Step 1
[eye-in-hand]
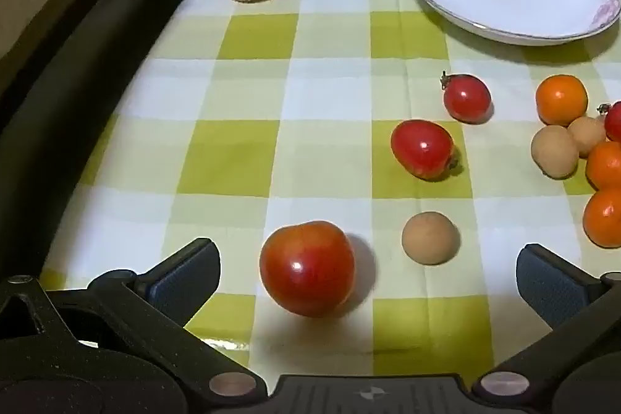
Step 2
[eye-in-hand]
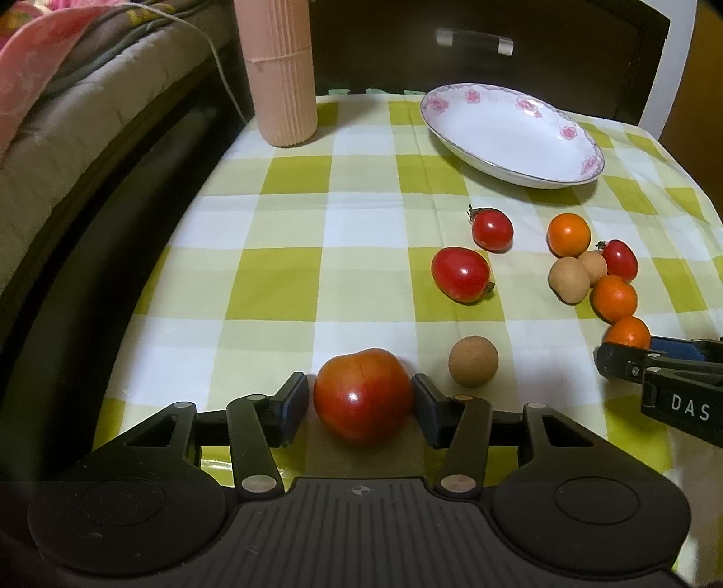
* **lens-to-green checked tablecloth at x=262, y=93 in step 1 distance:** 298 mm
